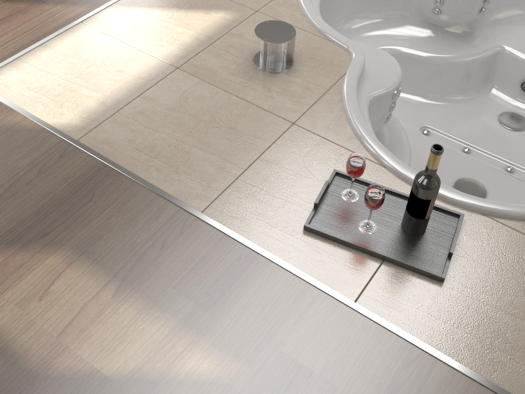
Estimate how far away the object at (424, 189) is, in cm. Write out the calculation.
Edge pixels: (438, 143), (412, 235)
Physical size ~ 25.5 cm
Size in the image = sqrt((438 - 412)**2 + (235 - 143)**2) = 96 px
Focal length ~ 650 px
Depth = focal length * physical size / size in the image = 650 * 25.5 / 96 = 172.7 cm
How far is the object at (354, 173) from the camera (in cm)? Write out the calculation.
Edge pixels: (358, 153), (347, 201)
Physical size ~ 14.2 cm
Size in the image = sqrt((358 - 347)**2 + (201 - 153)**2) = 49 px
Depth = focal length * physical size / size in the image = 650 * 14.2 / 49 = 188.4 cm
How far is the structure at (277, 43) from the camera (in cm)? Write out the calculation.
Edge pixels: (274, 20), (274, 72)
Physical size ~ 19.3 cm
Size in the image = 72 - 20 = 52 px
Depth = focal length * physical size / size in the image = 650 * 19.3 / 52 = 241.2 cm
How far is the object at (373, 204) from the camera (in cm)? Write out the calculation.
Edge pixels: (378, 184), (365, 233)
Physical size ~ 13.8 cm
Size in the image = sqrt((378 - 365)**2 + (233 - 184)**2) = 51 px
Depth = focal length * physical size / size in the image = 650 * 13.8 / 51 = 175.9 cm
